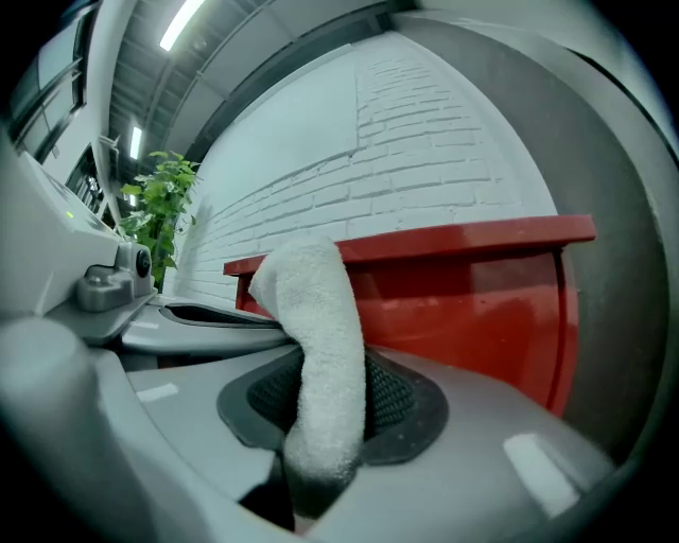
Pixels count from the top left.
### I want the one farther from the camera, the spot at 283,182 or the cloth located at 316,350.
the spot at 283,182

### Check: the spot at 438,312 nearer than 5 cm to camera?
no

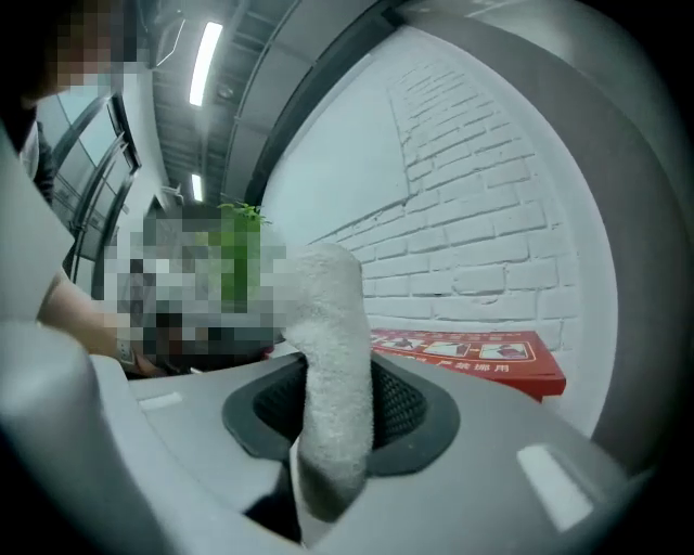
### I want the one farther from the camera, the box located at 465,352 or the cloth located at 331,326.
the box

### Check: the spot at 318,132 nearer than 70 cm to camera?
no

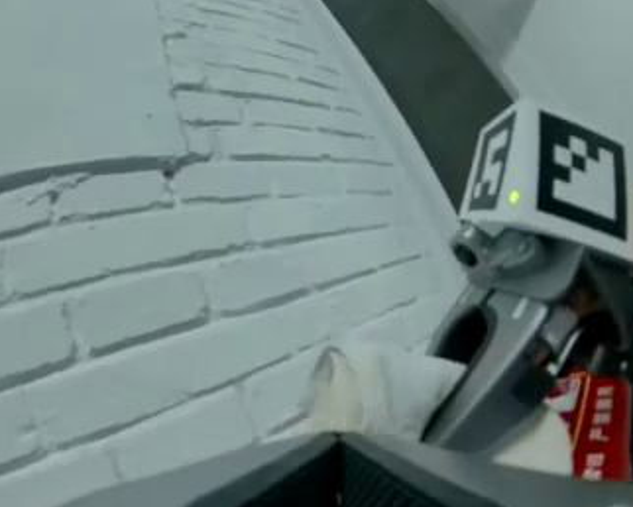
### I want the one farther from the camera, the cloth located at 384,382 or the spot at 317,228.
the spot at 317,228

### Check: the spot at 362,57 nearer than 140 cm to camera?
yes

